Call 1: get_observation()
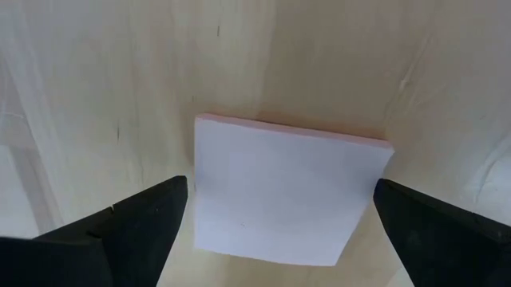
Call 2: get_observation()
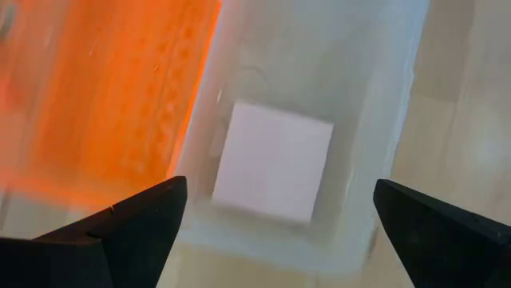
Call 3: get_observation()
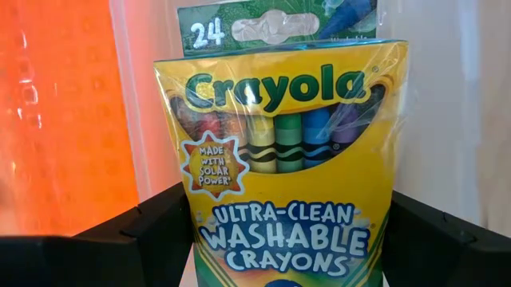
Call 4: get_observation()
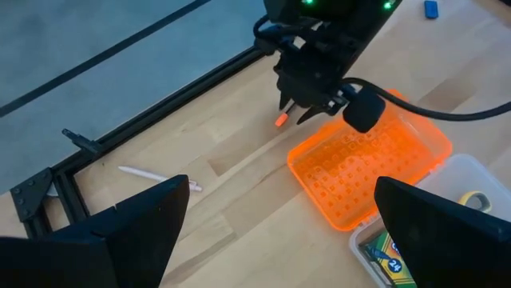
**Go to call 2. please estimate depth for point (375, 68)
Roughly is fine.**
Roughly 20 cm from the viewpoint.

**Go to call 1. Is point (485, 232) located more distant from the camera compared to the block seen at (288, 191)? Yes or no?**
No

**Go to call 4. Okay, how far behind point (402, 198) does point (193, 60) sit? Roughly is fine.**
Point (193, 60) is 146 cm farther back.

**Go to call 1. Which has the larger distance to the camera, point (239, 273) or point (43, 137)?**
The more distant is point (239, 273).

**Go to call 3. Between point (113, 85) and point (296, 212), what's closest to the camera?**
Point (296, 212) is in front.

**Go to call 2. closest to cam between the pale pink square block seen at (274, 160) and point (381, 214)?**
Point (381, 214) is nearer.

